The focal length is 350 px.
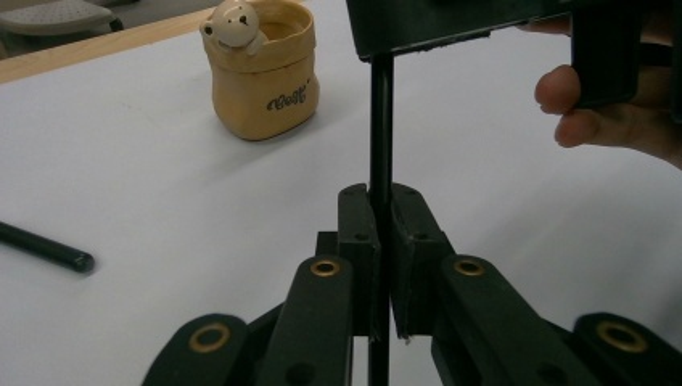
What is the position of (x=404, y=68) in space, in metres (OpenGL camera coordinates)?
(0.063, 0.124, -0.347)

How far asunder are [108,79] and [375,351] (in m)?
0.359

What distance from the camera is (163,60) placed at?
0.348m

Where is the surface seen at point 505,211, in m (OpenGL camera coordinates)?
(0.112, -0.013, -0.236)

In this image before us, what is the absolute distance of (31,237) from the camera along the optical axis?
20.6 centimetres

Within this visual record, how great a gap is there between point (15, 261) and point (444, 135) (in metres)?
0.302

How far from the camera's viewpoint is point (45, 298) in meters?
0.192

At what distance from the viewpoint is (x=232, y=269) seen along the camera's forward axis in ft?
0.675

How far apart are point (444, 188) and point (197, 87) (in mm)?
238

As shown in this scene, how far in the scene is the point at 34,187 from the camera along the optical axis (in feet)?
0.795

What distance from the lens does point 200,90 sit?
317 mm

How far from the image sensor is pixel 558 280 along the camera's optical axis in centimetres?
20.5

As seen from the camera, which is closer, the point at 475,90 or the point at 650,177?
the point at 650,177

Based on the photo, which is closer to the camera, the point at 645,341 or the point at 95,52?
the point at 645,341

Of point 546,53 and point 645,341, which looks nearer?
point 645,341

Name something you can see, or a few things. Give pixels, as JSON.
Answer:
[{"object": "thin brush", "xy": [382, 121]}]

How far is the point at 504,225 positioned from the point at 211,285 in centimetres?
18.6

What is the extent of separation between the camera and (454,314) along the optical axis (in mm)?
63
